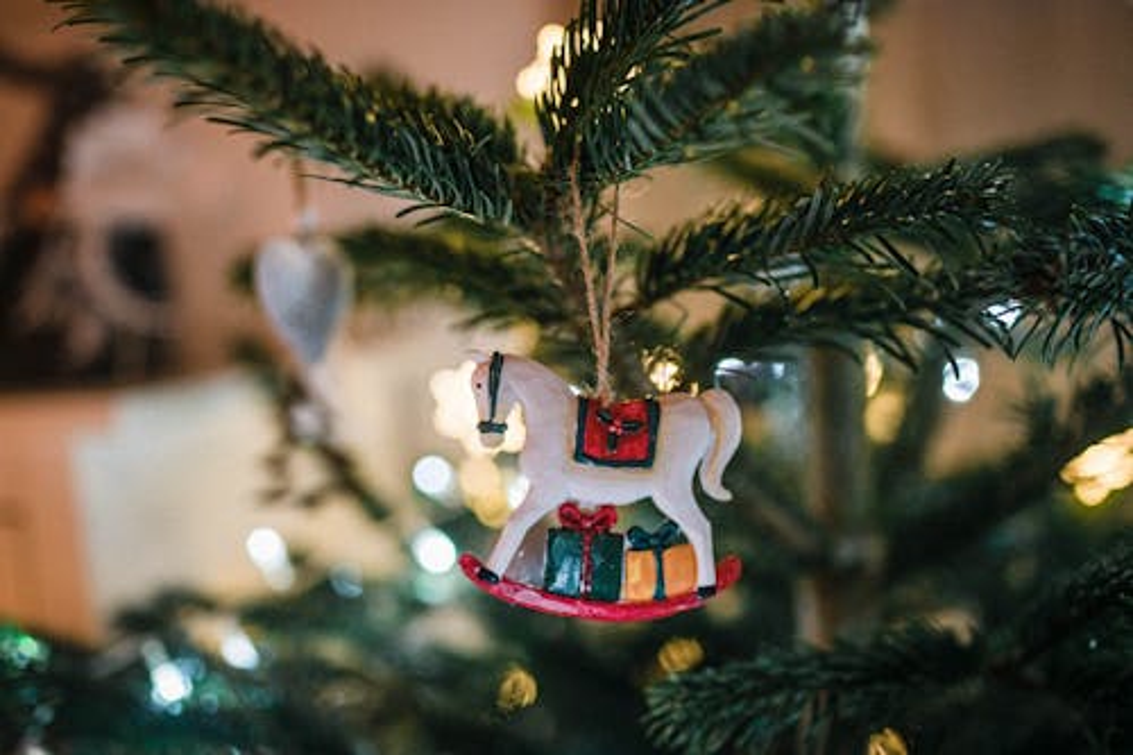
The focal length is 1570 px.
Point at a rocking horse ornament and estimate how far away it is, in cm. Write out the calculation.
Location: (603, 481)
Edge pixels: (492, 354), (699, 604)
Span in the image = √((699 − 492)² + (604 − 354)²) = 325 px
Physical span ≈ 9.1 cm
Depth = focal length × physical span ÷ span in the image = 1570 × 9.1 ÷ 325 = 44.0 cm
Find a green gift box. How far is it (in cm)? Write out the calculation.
Location: (585, 556)
Edge pixels: (576, 506), (588, 597)
Span in the image = √((588 − 576)² + (597 − 506)²) = 92 px
Physical span ≈ 2.6 cm
Depth = focal length × physical span ÷ span in the image = 1570 × 2.6 ÷ 92 = 44.4 cm
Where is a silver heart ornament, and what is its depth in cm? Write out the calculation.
Location: (304, 293)
Edge pixels: (291, 239), (318, 361)
Span in the image = √((318 − 291)² + (361 − 239)²) = 125 px
Physical span ≈ 5.2 cm
Depth = focal length × physical span ÷ span in the image = 1570 × 5.2 ÷ 125 = 65.3 cm
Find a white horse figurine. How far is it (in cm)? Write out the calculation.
Location: (594, 484)
Edge pixels: (479, 425), (730, 493)
Span in the image = √((730 − 479)² + (493 − 425)²) = 260 px
Physical span ≈ 7.3 cm
Depth = focal length × physical span ÷ span in the image = 1570 × 7.3 ÷ 260 = 44.1 cm
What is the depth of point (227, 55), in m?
0.361
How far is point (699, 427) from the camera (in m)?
0.435
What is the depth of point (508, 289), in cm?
49.5
